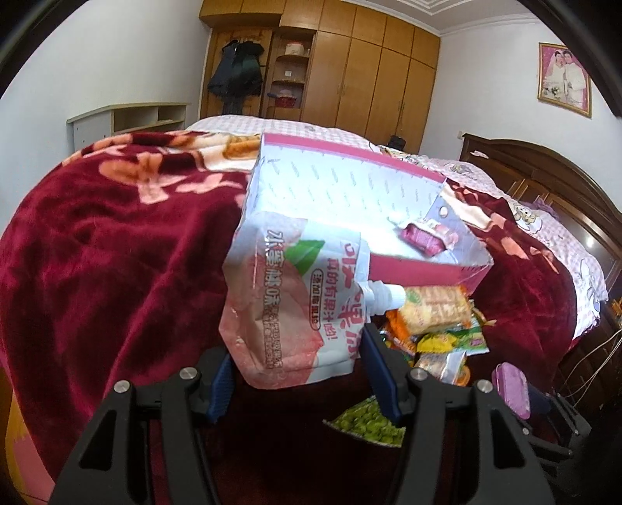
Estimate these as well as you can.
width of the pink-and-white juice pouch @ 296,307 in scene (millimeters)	62
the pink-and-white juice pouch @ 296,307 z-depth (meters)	0.095
